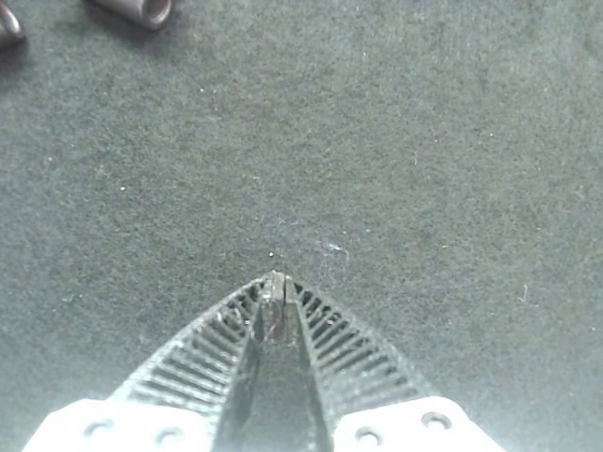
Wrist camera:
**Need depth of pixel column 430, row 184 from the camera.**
Looks like 0.145 m.

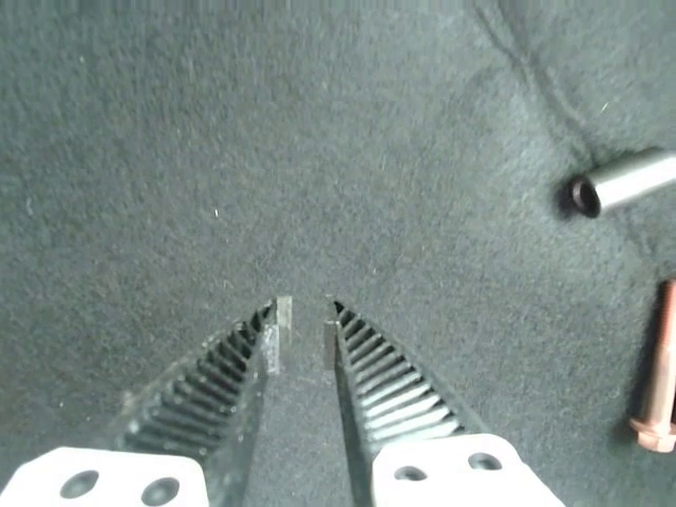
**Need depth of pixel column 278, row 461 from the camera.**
Looks like 0.189 m.

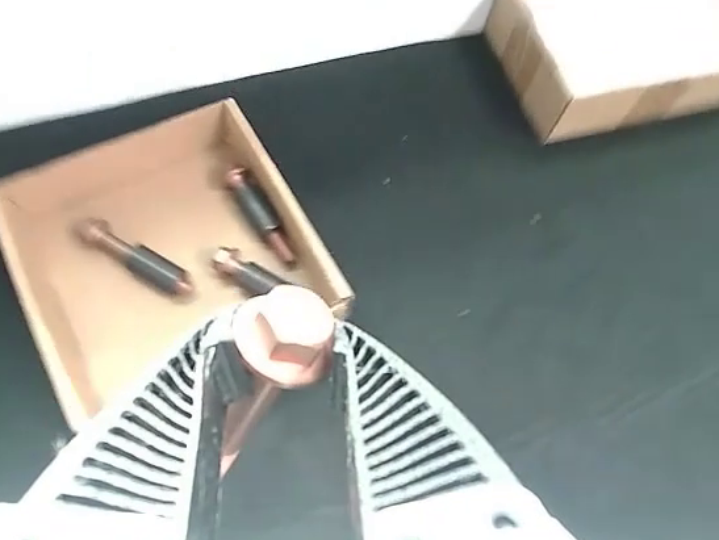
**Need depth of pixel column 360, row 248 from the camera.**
Looks like 0.389 m.

